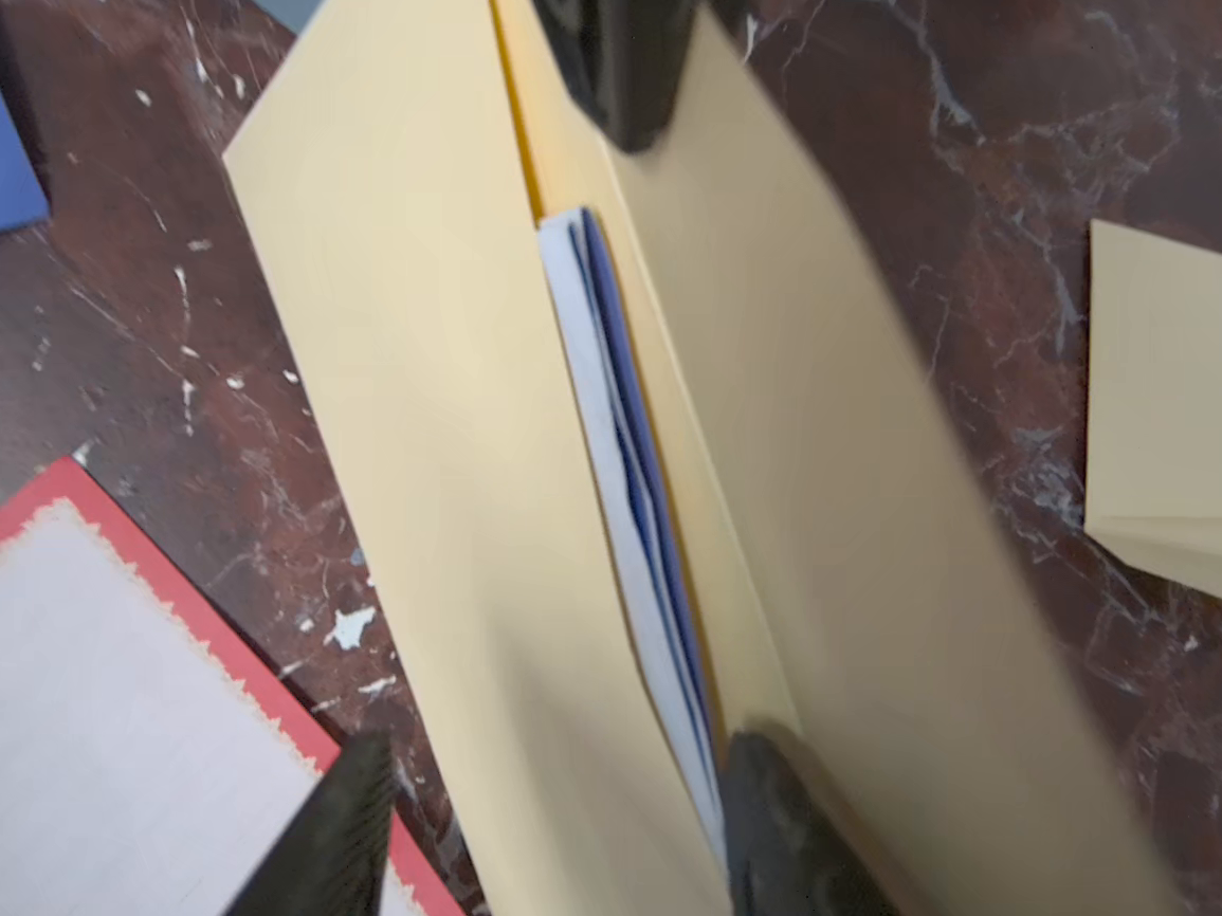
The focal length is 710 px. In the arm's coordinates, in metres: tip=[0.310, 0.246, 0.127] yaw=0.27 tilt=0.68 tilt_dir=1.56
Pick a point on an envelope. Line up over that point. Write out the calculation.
Envelope: at (427, 333)
Where the gripper would land: (498, 666)
Gap right in the image ≈ -0.020 m
Gap up in the image ≈ 0.060 m
Image right, in the arm's axes = (cos(yaw), sin(yaw)) = (cos(0.27), sin(0.27)) = (0.964, 0.267)
Image up, in the arm's axes = (-sin(yaw), cos(yaw)) = (-0.267, 0.964)
Move = gap right × image right + gap up × image up = -0.020 × (0.964, 0.267) + 0.060 × (-0.267, 0.964) = (-0.035, 0.052) m
New position = tip + move = (0.310, 0.246) + (-0.035, 0.052) = (0.275, 0.298) m
Distance to move = √((-0.035)² + 0.052²) = 0.063 m
Lined up before the move (within 0.02 m)? 0.063 ≥ 0.02, so no
